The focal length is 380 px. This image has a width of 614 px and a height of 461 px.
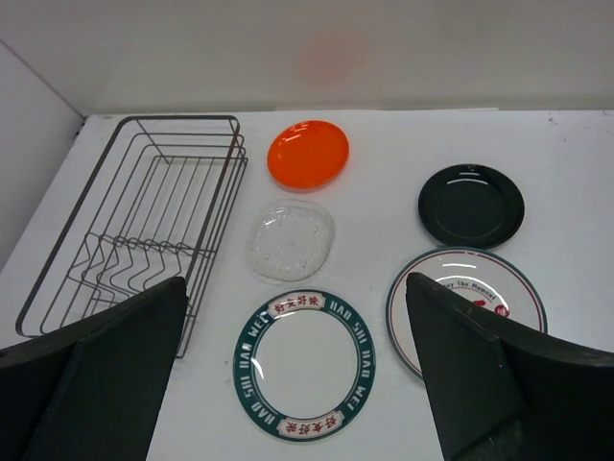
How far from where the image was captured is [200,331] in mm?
590

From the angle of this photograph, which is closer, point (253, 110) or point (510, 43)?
point (510, 43)

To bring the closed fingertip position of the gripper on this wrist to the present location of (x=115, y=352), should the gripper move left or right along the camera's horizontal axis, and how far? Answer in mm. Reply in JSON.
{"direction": "left", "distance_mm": 43}

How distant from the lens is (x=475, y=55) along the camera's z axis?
57.8cm

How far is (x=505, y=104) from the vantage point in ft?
2.13

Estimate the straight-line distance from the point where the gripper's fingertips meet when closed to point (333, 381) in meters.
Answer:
0.41

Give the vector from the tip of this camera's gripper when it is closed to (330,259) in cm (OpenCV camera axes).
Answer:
(3.9, 2.2, 44.7)

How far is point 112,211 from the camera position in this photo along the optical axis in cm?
74.3

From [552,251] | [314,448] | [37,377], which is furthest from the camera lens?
[552,251]

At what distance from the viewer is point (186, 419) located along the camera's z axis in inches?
21.03

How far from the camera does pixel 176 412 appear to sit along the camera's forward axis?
1.778ft

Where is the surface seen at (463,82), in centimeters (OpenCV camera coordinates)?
(25.8, -25.1, 62.7)

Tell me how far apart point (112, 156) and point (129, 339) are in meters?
0.83

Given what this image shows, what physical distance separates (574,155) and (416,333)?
611mm

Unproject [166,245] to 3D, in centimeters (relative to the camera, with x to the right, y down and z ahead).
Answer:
(-25.4, 2.2, 67.4)

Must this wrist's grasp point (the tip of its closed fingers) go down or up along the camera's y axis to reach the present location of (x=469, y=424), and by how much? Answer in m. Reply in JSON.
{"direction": "down", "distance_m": 0.027}

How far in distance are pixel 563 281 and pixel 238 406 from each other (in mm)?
477

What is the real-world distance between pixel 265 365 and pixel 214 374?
0.08 metres

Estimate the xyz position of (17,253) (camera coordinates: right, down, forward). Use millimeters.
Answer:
(-584, 40, 752)

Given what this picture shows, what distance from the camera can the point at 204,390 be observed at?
0.55 meters

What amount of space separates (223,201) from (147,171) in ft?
0.68

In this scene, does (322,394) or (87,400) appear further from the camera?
(322,394)

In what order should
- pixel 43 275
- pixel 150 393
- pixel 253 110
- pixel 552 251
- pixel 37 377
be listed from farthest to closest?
pixel 253 110 → pixel 43 275 → pixel 552 251 → pixel 150 393 → pixel 37 377

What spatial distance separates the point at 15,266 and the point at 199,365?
1.528 feet

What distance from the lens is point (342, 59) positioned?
636mm

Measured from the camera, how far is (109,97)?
33.47 inches

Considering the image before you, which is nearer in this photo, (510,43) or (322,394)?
(322,394)
